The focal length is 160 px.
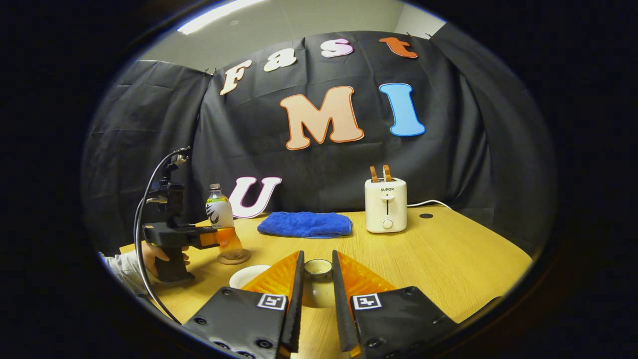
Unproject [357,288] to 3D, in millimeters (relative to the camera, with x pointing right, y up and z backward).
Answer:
(24, -76, -80)

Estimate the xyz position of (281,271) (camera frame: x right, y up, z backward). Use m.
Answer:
(-0.030, -0.078, -0.104)

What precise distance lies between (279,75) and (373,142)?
2.442ft

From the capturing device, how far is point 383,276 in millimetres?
237

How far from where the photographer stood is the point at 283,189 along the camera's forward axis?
2.800 feet

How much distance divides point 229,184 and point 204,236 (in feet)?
2.525

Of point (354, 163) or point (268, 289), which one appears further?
point (354, 163)

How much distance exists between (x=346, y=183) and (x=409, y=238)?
0.444 meters

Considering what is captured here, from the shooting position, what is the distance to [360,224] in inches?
22.08

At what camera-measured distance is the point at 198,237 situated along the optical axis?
0.236 m

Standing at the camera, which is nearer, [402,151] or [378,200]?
[378,200]

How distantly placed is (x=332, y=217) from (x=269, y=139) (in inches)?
23.08

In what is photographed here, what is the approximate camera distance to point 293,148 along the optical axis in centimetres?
78.5

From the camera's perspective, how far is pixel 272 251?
397 millimetres

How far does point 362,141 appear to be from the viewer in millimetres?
689

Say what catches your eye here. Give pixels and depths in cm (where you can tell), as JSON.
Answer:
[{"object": "white teacup", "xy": [247, 275]}, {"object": "beige teacup lid", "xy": [318, 269], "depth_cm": 12.5}, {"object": "white toaster", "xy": [385, 204], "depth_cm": 41.9}, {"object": "wooden table", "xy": [448, 259]}, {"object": "blue cloth", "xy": [305, 225], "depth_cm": 53.2}, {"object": "coaster", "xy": [236, 260], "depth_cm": 32.1}]

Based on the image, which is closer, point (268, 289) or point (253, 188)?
point (268, 289)

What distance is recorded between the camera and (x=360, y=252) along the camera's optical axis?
0.355m
